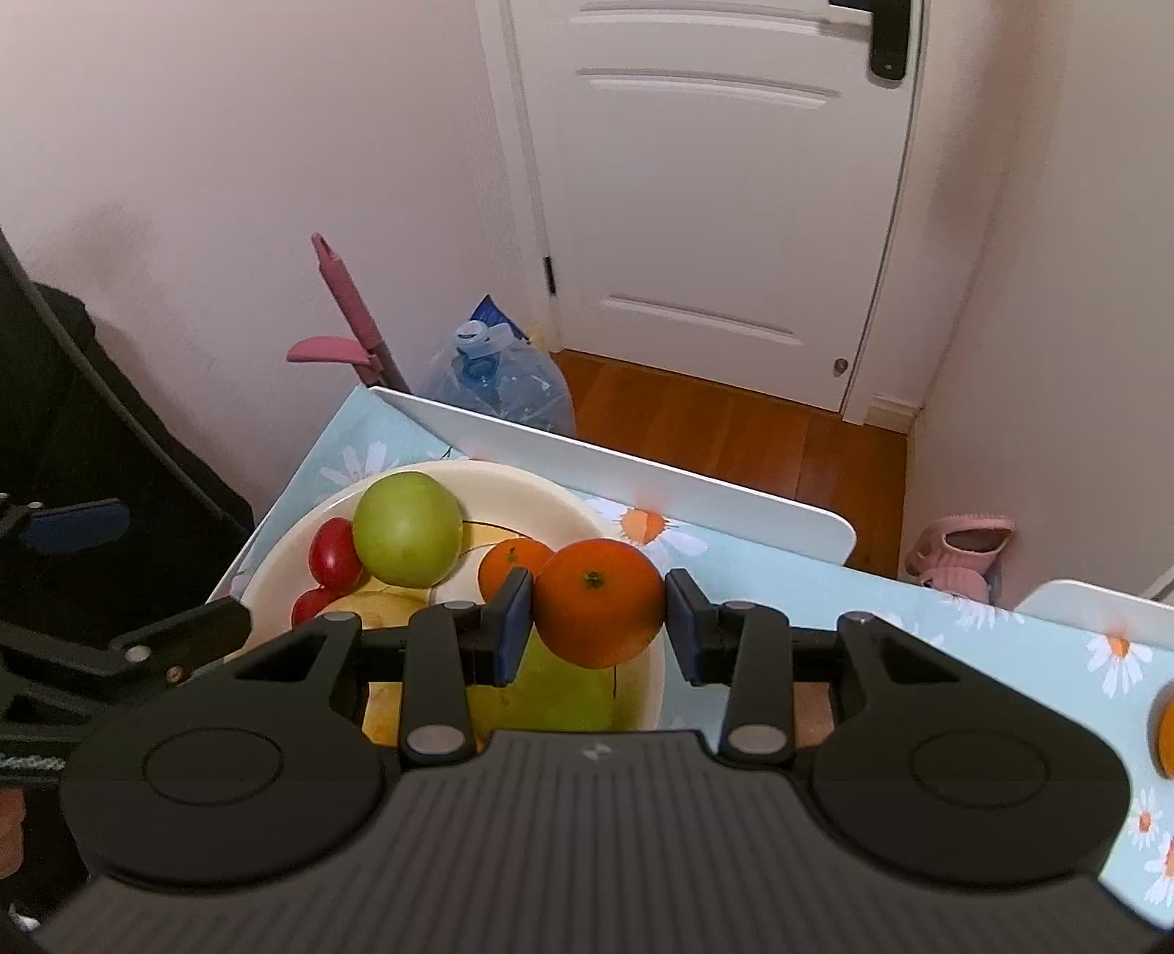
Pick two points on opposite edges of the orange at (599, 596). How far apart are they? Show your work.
Actual size ≈ 3.2 cm
Endpoints: (599, 538), (599, 669)
Size in pixels = 669 − 538 = 131 px
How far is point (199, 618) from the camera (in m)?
0.125
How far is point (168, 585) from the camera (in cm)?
41.2
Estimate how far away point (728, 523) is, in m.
0.255
